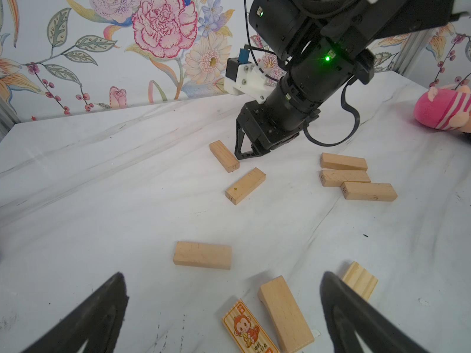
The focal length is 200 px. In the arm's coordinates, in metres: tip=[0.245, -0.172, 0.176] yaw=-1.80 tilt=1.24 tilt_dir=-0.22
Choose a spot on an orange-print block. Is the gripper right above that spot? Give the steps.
Orange-print block: at (245, 328)
Spot straight below the gripper: (224, 337)
Offset right in the picture ≈ 0.022 m
Offset up in the picture ≈ 0.005 m
Picture right, in the arm's axes = (cos(yaw), sin(yaw)) = (cos(-1.80), sin(-1.80)) = (-0.227, -0.974)
Picture up, in the arm's axes = (-sin(yaw), cos(yaw)) = (0.974, -0.227)
Move = offset right × picture right + offset up × picture up = 0.022 × (-0.227, -0.974) + 0.005 × (0.974, -0.227) = (0.000, -0.023) m
Target = tip + move = (0.245, -0.172) + (0.000, -0.023) = (0.245, -0.195) m
Distance to move = √(0.000² + (-0.023)²) = 0.023 m
Lined up (within 0.02 m)? 0.023 ≥ 0.02, so no
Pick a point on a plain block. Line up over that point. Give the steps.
Plain block: at (285, 312)
Spot straight below the gripper: (224, 337)
Offset right in the picture ≈ 0.063 m
Offset up in the picture ≈ 0.015 m
Picture right, in the arm's axes = (cos(yaw), sin(yaw)) = (cos(-1.80), sin(-1.80)) = (-0.227, -0.974)
Picture up, in the arm's axes = (-sin(yaw), cos(yaw)) = (0.974, -0.227)
Move = offset right × picture right + offset up × picture up = 0.063 × (-0.227, -0.974) + 0.015 × (0.974, -0.227) = (0.000, -0.065) m
Target = tip + move = (0.245, -0.172) + (0.000, -0.065) = (0.245, -0.237) m
Distance to move = √(0.000² + (-0.065)²) = 0.065 m
Lined up to begin with (within 0.02 m)? 0.065 ≥ 0.02, so no
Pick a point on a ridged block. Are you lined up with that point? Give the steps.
Ridged block: at (360, 279)
Spot straight below the gripper: (224, 337)
Offset right in the picture ≈ 0.163 m
Offset up in the picture ≈ 0.047 m
Picture right, in the arm's axes = (cos(yaw), sin(yaw)) = (cos(-1.80), sin(-1.80)) = (-0.227, -0.974)
Picture up, in the arm's axes = (-sin(yaw), cos(yaw)) = (0.974, -0.227)
Move = offset right × picture right + offset up × picture up = 0.163 × (-0.227, -0.974) + 0.047 × (0.974, -0.227) = (0.009, -0.169) m
Target = tip + move = (0.245, -0.172) + (0.009, -0.169) = (0.254, -0.341) m
Distance to move = √(0.009² + (-0.169)²) = 0.169 m
Lined up (within 0.02 m)? 0.169 ≥ 0.02, so no
